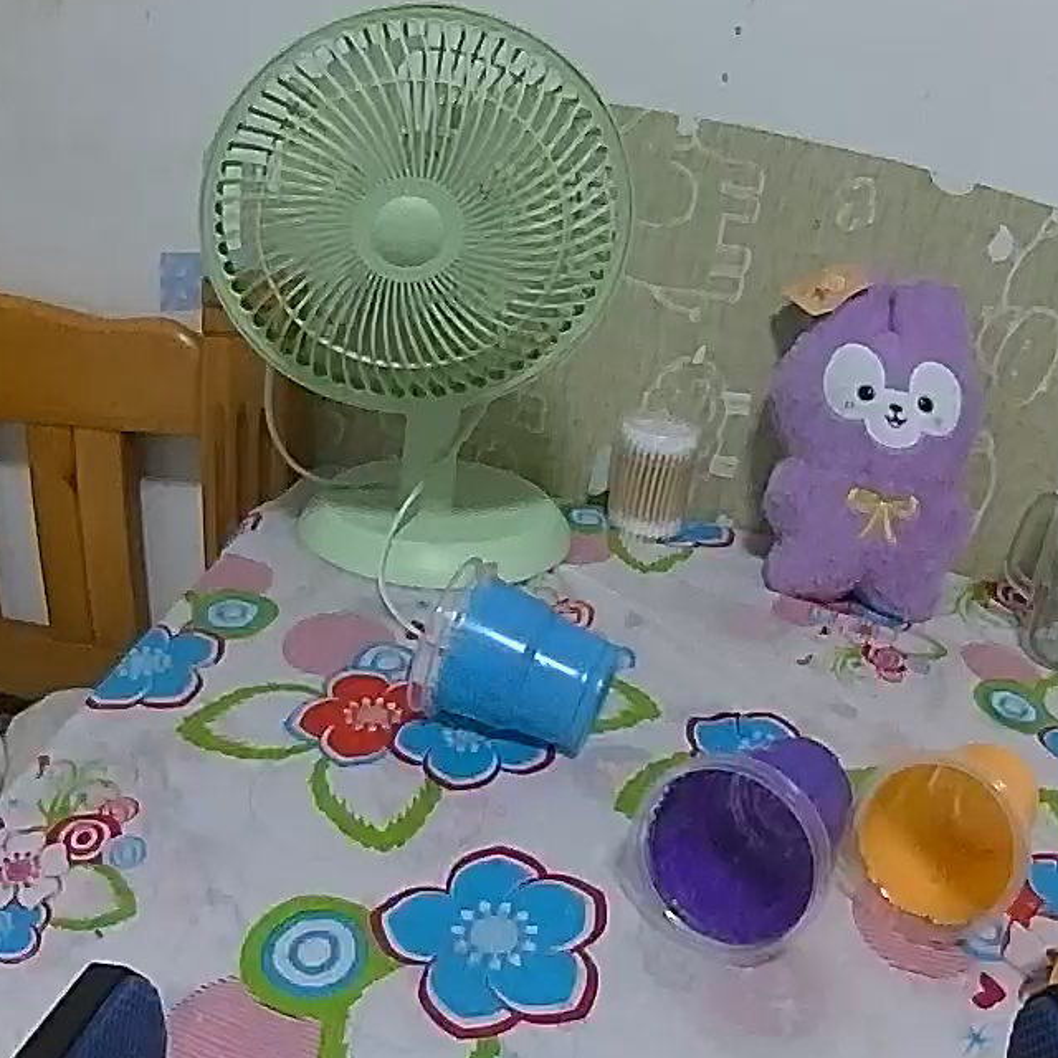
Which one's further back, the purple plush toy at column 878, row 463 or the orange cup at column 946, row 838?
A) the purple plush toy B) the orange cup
A
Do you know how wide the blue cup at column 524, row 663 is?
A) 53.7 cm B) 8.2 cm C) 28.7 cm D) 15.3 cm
B
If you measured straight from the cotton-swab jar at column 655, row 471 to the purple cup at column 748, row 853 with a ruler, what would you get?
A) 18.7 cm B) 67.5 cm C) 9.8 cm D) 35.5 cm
D
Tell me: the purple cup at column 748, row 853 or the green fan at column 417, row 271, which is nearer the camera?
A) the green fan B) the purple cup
B
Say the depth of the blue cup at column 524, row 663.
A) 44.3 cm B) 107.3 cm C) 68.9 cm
A
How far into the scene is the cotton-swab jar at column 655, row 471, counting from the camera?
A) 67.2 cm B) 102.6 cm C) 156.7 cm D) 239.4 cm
A
